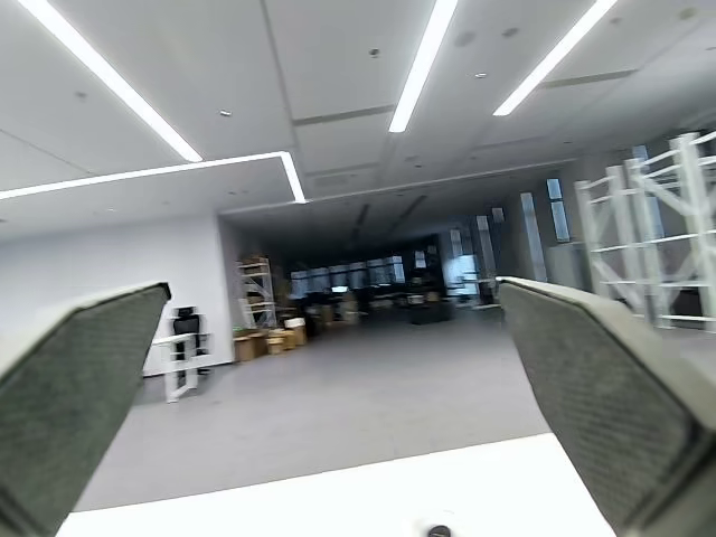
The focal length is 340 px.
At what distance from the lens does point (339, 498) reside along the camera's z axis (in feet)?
1.430

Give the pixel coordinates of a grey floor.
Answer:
(336, 413)

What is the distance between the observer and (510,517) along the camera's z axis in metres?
0.353

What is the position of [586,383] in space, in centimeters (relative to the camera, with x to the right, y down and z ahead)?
(4.3, 1.9, 6.3)

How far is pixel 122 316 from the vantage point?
74 millimetres

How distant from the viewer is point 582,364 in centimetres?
6.4

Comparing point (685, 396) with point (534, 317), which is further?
point (534, 317)

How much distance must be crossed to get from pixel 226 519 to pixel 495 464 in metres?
0.358

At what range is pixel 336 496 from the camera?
443 mm

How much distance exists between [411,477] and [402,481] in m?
0.015

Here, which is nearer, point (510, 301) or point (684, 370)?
point (684, 370)

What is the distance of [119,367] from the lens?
0.073m

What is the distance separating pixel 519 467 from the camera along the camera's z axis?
448 millimetres

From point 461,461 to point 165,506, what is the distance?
425mm

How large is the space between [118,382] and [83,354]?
12 mm

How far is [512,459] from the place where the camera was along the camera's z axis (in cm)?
47.1

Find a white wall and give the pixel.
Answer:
[112, 252]

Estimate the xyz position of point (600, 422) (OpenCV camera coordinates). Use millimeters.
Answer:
(44, 25, 61)
